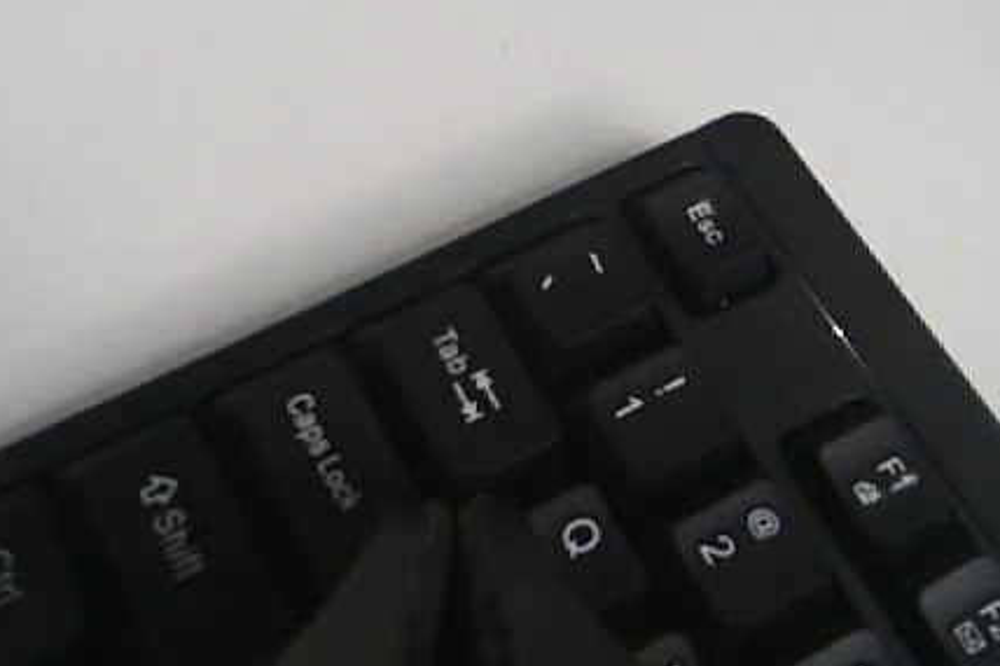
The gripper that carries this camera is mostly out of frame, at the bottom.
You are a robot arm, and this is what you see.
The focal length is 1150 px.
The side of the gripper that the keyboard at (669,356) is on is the right.
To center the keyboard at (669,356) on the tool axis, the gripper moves 0.027 meters to the right and 0.020 meters up.
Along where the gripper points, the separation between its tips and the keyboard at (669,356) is 0.029 meters.
